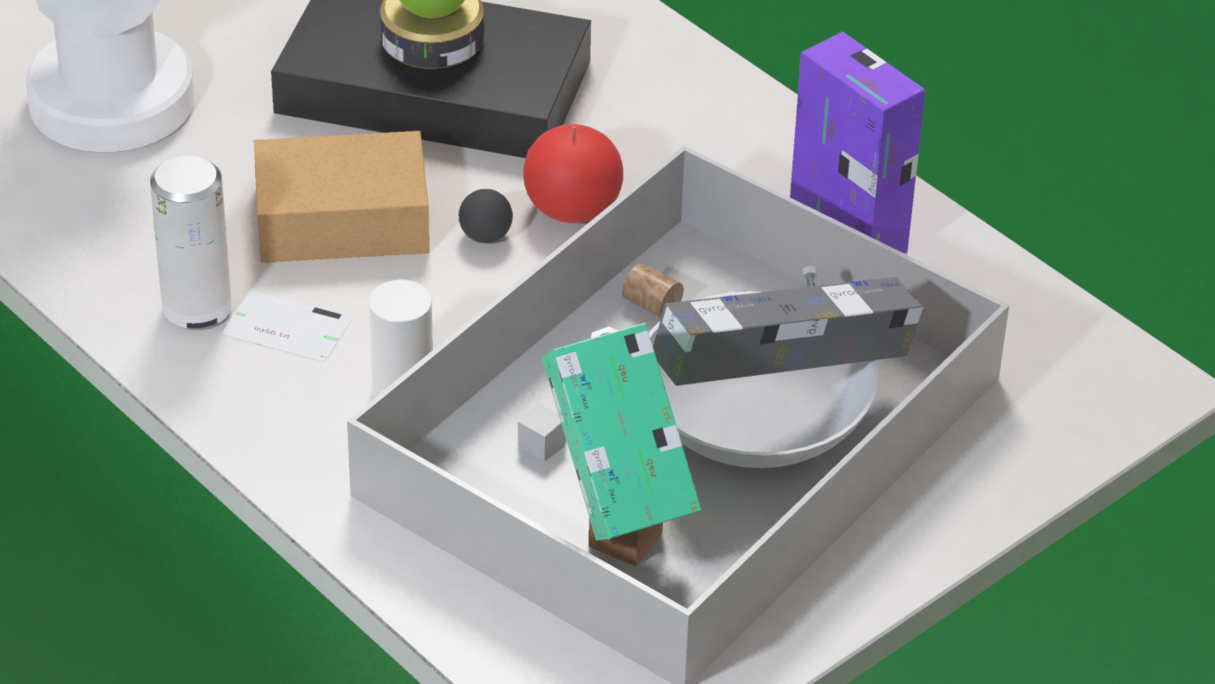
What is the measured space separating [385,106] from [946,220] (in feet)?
1.52

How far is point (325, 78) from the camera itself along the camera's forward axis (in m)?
2.60

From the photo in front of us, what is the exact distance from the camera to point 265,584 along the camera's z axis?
337.2cm

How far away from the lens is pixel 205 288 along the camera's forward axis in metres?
2.40

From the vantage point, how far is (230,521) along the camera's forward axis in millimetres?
3441

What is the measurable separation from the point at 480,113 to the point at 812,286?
345mm

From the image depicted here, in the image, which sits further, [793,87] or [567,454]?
[793,87]

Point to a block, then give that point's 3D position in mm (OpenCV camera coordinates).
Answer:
(541, 432), at (-48, 66, 2318)

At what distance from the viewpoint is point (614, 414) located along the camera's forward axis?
2165mm

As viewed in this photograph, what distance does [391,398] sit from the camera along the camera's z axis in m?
2.29

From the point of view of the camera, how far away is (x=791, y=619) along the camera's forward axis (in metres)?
2.23

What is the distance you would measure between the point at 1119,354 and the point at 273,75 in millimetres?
721

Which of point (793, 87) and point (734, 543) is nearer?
point (734, 543)

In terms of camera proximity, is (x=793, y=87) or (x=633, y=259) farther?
(x=793, y=87)

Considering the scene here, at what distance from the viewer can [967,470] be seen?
233.9cm

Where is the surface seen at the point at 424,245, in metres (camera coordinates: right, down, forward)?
(-0.143, -0.076, 2.500)

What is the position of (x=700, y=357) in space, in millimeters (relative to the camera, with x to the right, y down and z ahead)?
(66, 11, 2255)

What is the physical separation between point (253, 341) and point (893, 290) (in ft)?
1.60
